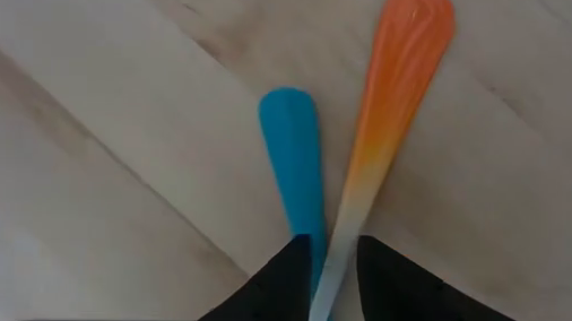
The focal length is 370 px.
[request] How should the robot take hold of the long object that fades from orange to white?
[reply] Close the fingers gently around its narrow pale part.
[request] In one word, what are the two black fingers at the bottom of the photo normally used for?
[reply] Gripping
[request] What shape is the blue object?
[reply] It is long and slim, with a wider rounded end that tapers towards the bottom of the photo.
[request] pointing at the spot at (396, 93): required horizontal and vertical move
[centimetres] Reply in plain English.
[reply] To point right at the spot at (396, 93), I need to shift 1.7 cm right and 4.6 cm up.
